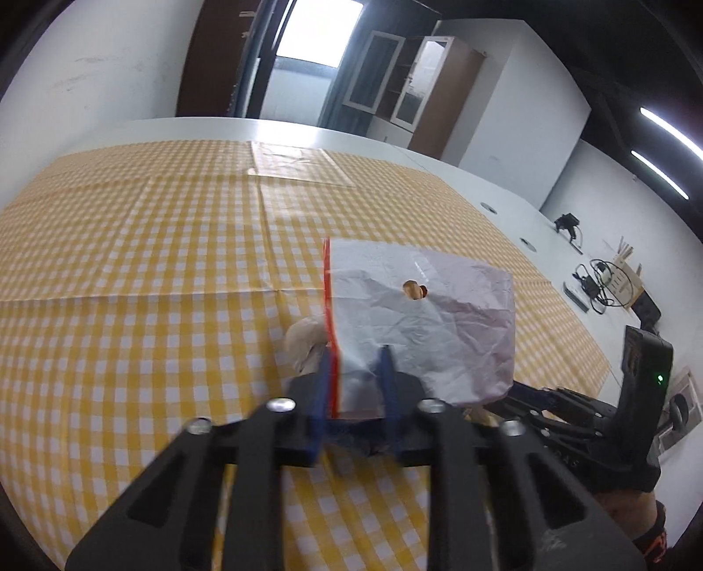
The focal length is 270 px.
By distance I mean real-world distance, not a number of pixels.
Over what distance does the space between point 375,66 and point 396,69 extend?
0.932 ft

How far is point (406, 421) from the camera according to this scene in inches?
3.08

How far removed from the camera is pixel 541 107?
1824mm

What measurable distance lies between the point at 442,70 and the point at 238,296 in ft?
8.545

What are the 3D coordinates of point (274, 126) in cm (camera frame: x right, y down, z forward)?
(-26.4, -53.7, 73.6)

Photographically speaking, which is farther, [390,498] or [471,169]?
[471,169]

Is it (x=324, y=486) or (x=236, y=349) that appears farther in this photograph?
(x=236, y=349)

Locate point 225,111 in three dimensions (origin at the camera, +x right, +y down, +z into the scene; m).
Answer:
(-1.041, -1.432, 1.612)

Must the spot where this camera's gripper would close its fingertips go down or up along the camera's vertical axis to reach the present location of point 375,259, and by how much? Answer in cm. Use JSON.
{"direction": "up", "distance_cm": 5.3}

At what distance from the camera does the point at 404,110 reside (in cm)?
220.3

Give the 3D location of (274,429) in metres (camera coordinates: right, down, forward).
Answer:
(-0.024, 0.041, 0.070)

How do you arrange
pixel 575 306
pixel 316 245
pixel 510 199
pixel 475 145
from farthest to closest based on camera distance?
pixel 475 145
pixel 510 199
pixel 575 306
pixel 316 245

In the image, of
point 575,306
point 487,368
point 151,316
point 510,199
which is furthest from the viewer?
point 510,199

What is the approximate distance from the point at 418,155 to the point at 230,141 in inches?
31.48

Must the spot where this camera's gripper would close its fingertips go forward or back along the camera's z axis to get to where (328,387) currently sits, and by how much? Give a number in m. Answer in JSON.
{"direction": "back", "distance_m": 0.036}

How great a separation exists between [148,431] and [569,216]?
1785 mm

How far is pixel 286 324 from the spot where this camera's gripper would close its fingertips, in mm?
110

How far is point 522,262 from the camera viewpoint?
1.796 ft

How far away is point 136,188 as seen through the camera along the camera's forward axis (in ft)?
0.959

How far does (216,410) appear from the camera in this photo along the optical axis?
0.492ft

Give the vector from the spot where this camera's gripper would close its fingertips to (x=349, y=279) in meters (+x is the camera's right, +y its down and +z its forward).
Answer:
(-0.003, -0.041, 0.012)

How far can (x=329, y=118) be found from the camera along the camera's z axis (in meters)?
2.788

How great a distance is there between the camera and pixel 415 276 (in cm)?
14.9

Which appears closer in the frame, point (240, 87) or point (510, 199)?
point (510, 199)

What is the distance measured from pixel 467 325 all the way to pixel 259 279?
19.4 centimetres

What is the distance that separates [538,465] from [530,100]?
3112 mm

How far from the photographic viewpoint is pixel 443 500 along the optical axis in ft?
0.150
